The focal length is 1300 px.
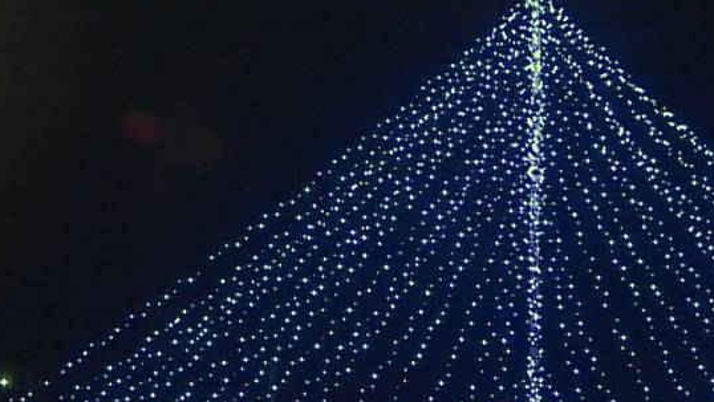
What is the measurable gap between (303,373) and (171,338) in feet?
7.99

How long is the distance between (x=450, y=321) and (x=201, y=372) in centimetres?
356

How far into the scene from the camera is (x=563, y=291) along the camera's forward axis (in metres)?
16.2

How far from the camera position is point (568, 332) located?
53.1 ft

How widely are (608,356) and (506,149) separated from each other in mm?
3181

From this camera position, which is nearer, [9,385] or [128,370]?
[128,370]

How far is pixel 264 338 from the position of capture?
55.7 ft

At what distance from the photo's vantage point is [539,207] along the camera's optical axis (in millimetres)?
14383

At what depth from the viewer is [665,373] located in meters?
16.6

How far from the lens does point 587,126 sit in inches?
626

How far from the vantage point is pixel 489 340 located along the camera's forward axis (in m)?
15.9

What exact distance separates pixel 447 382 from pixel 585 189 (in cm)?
339

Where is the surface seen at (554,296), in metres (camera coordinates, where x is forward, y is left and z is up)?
(15.93, -2.43, -1.18)

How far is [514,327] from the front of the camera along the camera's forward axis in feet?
51.4

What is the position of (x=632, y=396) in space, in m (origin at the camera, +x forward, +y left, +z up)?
(17.07, -3.66, -2.60)

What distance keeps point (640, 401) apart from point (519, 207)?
11.6 ft

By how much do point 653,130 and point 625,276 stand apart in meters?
1.91

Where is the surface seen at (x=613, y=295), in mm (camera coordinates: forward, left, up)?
(16474, -3291, -1208)

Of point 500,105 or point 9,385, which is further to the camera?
point 9,385

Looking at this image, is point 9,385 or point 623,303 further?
point 9,385

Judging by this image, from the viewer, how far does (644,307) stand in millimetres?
16397
